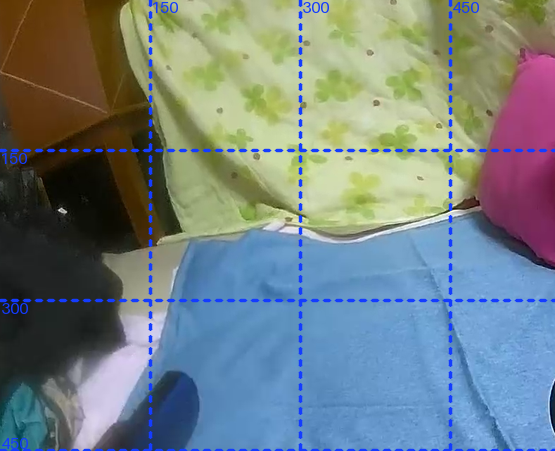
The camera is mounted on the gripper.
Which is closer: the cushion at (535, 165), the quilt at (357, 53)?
The cushion
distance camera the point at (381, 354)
55.9 centimetres
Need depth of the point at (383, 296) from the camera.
69.5 centimetres
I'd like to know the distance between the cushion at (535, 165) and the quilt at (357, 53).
66.9 centimetres
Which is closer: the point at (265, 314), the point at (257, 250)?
The point at (265, 314)
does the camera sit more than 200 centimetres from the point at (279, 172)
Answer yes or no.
No
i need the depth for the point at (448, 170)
104.5 centimetres
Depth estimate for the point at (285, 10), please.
111.8 centimetres
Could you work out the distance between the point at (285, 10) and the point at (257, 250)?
70.0 centimetres
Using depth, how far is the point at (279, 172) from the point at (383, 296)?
50.8 centimetres
